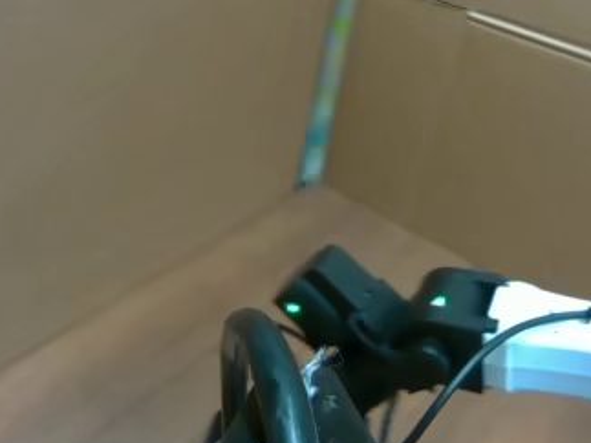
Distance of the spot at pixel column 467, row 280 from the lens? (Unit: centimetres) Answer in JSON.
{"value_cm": 44.0}
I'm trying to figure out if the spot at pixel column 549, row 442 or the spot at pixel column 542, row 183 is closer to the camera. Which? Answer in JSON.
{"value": "spot at pixel column 549, row 442"}
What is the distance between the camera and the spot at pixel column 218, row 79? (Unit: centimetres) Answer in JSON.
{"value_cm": 88.2}
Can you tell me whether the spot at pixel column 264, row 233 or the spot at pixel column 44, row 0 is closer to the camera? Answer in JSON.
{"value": "spot at pixel column 44, row 0"}
